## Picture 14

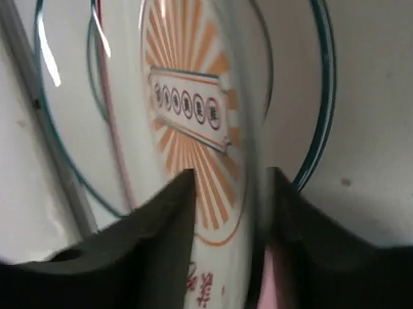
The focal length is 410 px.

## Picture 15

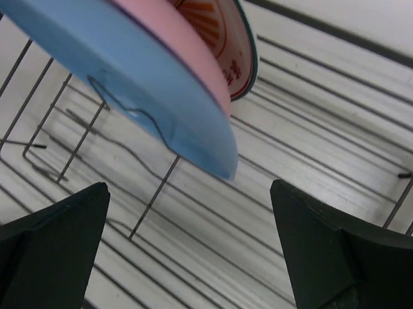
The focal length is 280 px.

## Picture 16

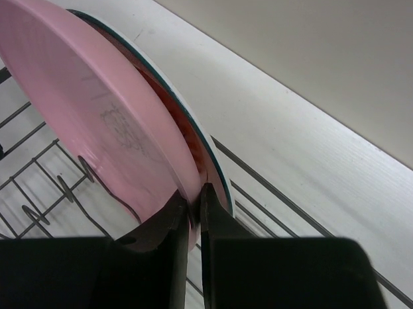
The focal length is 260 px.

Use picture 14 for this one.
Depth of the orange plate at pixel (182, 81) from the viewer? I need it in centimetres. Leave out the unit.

17.3

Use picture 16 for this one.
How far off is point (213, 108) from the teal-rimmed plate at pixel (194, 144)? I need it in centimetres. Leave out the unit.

21.5

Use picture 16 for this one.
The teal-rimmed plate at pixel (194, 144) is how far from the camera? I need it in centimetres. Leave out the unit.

13.1

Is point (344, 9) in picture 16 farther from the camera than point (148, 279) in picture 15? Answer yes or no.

no

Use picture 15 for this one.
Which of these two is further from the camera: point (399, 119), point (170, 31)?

point (399, 119)

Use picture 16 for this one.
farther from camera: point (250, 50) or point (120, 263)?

point (250, 50)

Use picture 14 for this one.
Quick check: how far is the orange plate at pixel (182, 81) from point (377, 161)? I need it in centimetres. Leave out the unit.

10.0

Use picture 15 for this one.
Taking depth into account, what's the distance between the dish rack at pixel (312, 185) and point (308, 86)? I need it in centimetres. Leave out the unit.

10.1

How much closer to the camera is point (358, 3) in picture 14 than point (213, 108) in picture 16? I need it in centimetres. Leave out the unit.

16.5

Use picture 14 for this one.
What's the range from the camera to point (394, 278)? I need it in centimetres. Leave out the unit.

3.1

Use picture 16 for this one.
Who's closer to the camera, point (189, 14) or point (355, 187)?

point (355, 187)

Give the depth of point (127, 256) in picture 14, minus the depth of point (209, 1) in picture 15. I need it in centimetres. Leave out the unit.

-8.7

